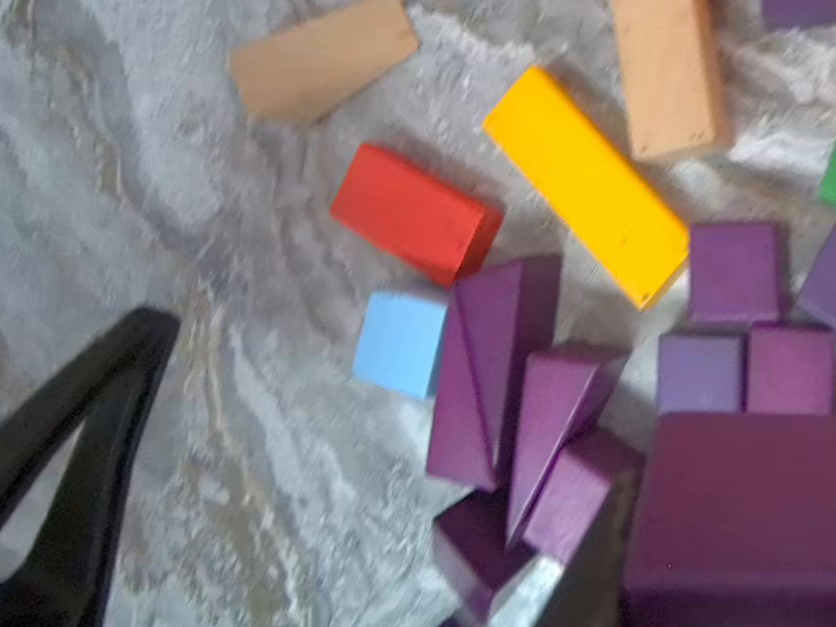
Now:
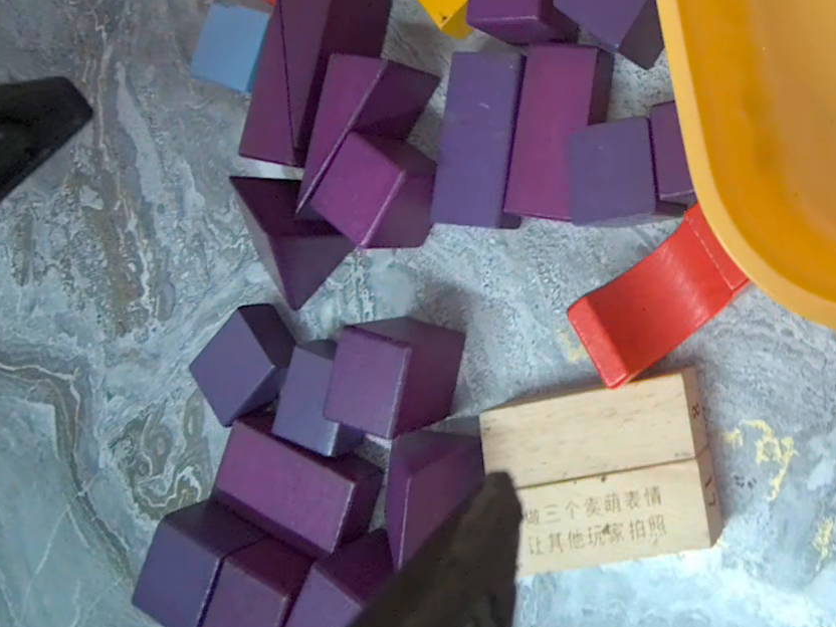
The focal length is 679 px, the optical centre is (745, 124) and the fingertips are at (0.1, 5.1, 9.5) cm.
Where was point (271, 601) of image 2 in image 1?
out of view
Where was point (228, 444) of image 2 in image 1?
out of view
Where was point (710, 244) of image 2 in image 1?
out of view
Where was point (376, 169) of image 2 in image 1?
[587, 484]
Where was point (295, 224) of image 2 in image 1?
[508, 552]
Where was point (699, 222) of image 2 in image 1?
out of view
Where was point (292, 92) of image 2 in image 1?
[484, 399]
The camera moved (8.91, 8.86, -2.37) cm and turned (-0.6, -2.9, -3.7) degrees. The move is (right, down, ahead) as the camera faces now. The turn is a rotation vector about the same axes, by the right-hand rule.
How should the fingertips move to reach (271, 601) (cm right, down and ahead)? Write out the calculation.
In image 1: out of view, so can't triangulate
Depth by eye ≈ 22.5 cm
Right of the camera ≈ -15.8 cm
Down from the camera ≈ 14.8 cm
From the fingertips = (right, down, depth) - fingertips = (-15.8, 14.8, 22.5) - (0.1, 5.1, 9.5) = (-15.9, 9.7, 13.0) cm
Would closing now pinch that exact spot? no
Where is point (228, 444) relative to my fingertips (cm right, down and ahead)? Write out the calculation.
In image 1: out of view, so can't triangulate
Depth by eye ≈ 25.4 cm
Right of the camera ≈ -19.4 cm
Down from the camera ≈ 11.2 cm
From the fingertips = (right, down, depth) - fingertips = (-19.4, 11.2, 25.4) - (0.1, 5.1, 9.5) = (-19.5, 6.1, 15.9) cm
Would closing now pinch that exact spot? no
